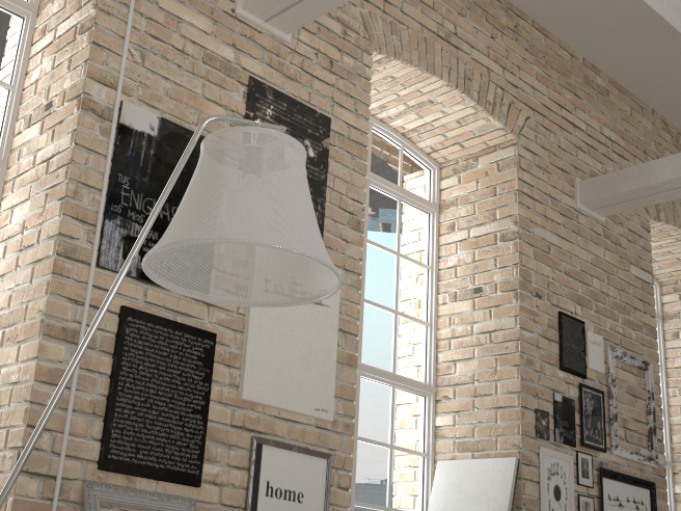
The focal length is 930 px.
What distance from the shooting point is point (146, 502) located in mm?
3694

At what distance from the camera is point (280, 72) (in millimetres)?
4837

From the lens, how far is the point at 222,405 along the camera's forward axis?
412cm

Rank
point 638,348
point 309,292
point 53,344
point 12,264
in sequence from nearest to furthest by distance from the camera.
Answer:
point 309,292 → point 53,344 → point 12,264 → point 638,348

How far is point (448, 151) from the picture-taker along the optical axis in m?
6.65

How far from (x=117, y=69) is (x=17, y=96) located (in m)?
0.68

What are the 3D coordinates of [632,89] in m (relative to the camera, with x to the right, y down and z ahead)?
(2.33, -1.33, 7.77)

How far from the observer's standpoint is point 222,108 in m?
4.47

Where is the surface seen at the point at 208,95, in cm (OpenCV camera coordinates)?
(-64, -77, 442)

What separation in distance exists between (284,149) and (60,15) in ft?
8.94

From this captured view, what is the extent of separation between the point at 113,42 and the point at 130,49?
0.09 m

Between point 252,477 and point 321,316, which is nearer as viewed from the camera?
point 252,477

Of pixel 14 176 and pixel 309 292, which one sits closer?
pixel 309 292

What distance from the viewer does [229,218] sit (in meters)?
1.91

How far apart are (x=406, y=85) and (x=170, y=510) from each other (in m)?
3.26

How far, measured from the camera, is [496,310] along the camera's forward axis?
20.0 ft

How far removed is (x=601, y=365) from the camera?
6.53m

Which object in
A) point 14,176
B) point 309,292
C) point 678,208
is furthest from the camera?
point 678,208

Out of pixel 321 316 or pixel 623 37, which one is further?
pixel 623 37

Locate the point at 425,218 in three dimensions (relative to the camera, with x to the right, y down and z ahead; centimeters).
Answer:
(59, -26, 664)

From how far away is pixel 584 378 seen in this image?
6335 millimetres

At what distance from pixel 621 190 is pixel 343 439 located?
3.04 m

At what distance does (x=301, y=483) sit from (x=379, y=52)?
2.56 m
